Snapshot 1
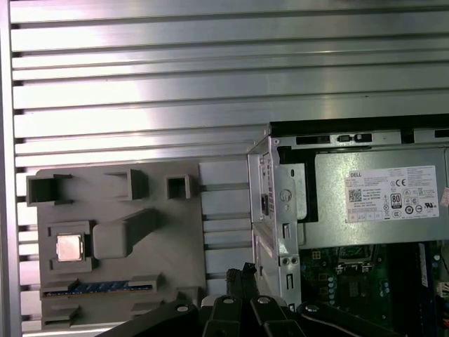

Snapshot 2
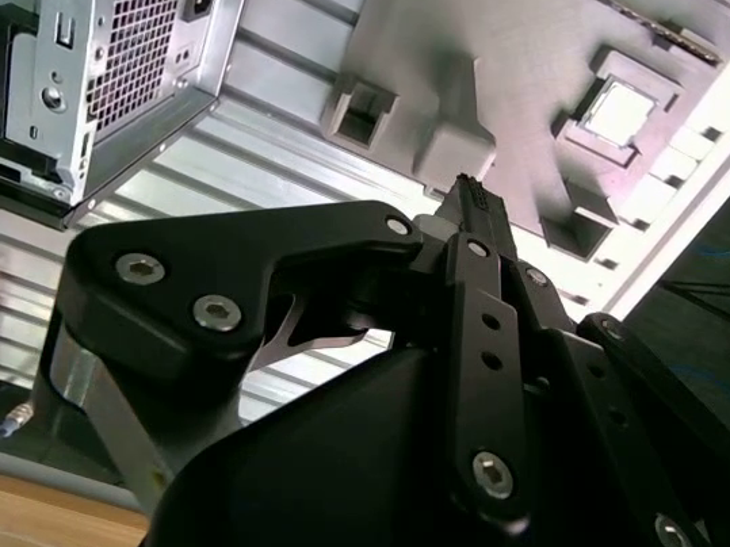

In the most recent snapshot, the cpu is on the right.
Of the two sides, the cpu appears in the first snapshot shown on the left.
